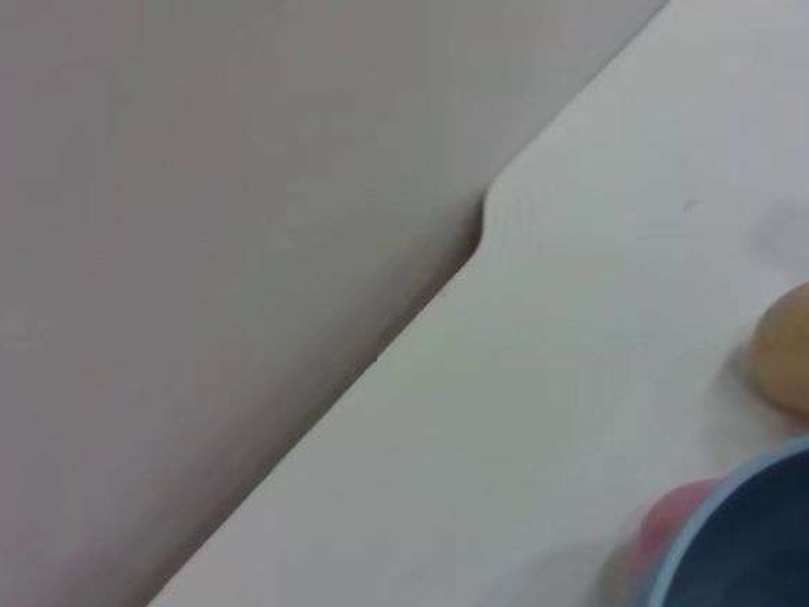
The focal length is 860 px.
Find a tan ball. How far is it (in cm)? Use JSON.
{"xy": [789, 346], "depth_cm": 34.5}
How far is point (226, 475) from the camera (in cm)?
39.8
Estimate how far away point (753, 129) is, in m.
0.480
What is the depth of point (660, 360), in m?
0.386
